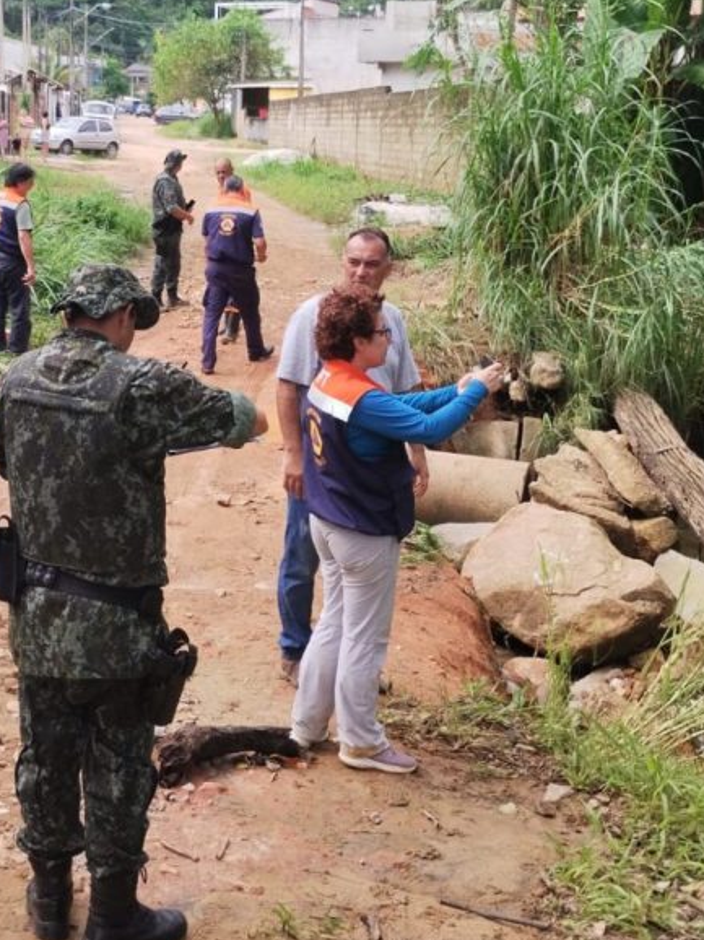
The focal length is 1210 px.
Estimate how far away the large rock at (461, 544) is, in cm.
614.1
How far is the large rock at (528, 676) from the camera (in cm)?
465.6
